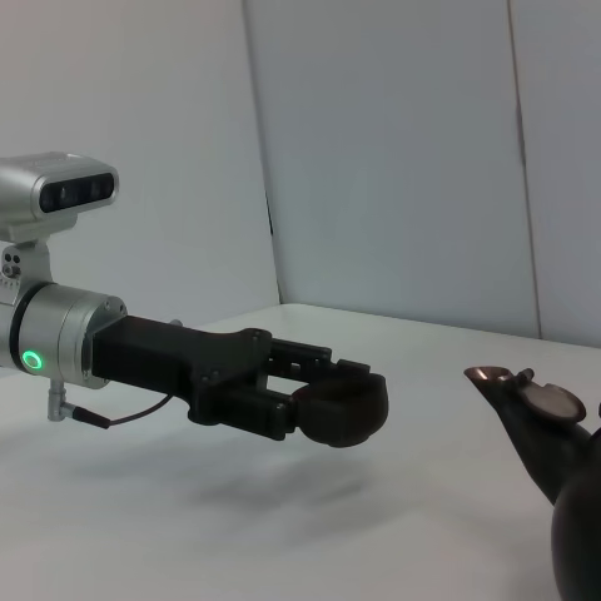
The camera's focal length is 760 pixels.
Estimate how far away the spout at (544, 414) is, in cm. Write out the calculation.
Actual span ≈ 2.8 cm
Endpoints: (509, 437), (573, 397)
Apparent span = √((573 - 509)² + (437 - 397)²) = 75 px
Depth = focal length · actual span / apparent span = 760 · 2.8 / 75 = 28.4 cm
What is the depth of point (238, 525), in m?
0.417
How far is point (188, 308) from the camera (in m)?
0.935
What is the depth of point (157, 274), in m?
0.906
